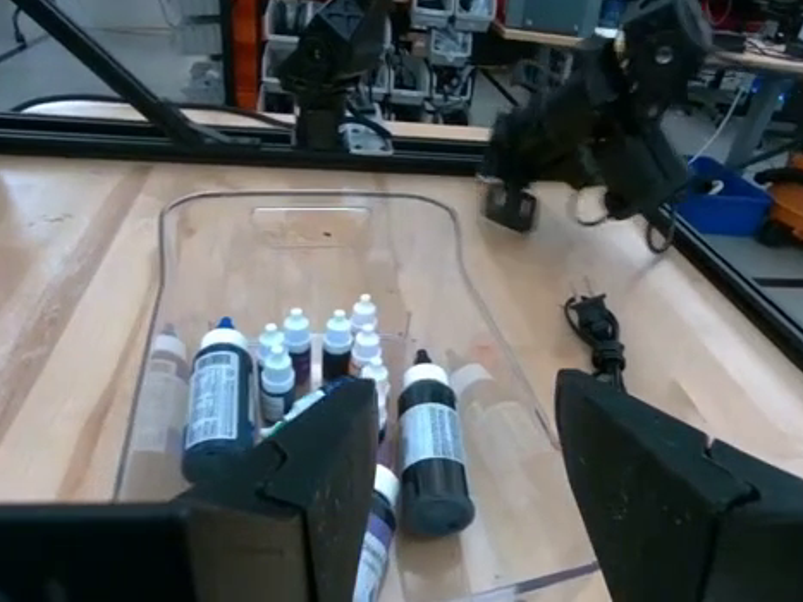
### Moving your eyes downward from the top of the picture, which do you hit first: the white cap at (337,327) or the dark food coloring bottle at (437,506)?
The white cap

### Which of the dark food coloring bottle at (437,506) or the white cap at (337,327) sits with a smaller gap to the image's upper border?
The white cap

